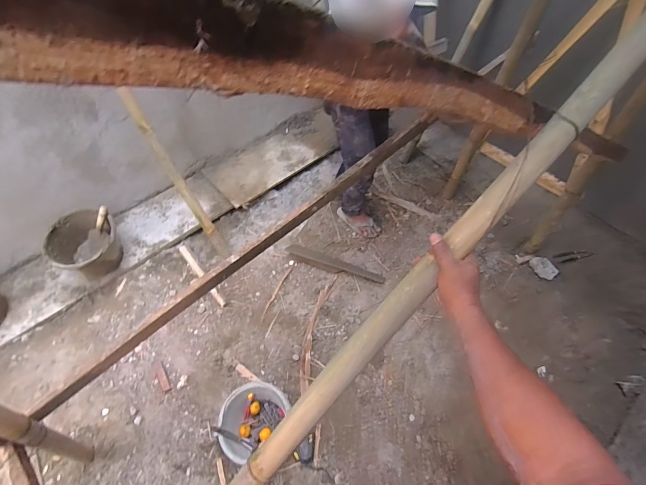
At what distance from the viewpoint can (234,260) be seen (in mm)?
1118

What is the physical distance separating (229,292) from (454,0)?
1.855 m

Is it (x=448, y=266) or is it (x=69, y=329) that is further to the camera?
(x=69, y=329)

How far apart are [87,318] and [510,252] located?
201.3 centimetres

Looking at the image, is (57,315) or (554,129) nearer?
(554,129)

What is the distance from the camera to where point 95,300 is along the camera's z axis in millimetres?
1584

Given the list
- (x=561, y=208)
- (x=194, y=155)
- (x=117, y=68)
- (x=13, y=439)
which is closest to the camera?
(x=117, y=68)

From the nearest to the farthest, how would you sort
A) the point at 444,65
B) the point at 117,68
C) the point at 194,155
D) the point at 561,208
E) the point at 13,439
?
the point at 117,68 < the point at 444,65 < the point at 13,439 < the point at 561,208 < the point at 194,155

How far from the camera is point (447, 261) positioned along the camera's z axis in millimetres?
545

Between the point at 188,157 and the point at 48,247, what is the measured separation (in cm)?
76.3

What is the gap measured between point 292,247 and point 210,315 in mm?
519

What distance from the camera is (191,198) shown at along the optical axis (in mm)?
1599

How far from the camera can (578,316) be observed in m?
1.581

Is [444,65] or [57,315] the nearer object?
[444,65]

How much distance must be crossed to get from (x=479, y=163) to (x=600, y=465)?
6.258 ft

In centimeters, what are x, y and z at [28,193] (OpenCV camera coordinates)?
(-124.6, -20.7, 147.7)

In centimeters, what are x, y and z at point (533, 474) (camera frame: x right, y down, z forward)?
(21.9, 24.1, 36.5)

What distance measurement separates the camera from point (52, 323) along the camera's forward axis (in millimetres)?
1519

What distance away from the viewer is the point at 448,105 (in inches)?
13.42

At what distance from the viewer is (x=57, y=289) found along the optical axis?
159.1cm

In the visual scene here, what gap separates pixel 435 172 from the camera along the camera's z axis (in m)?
2.087

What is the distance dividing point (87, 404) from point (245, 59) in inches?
64.06

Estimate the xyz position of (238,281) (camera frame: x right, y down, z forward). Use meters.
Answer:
(-0.416, 0.193, 1.721)
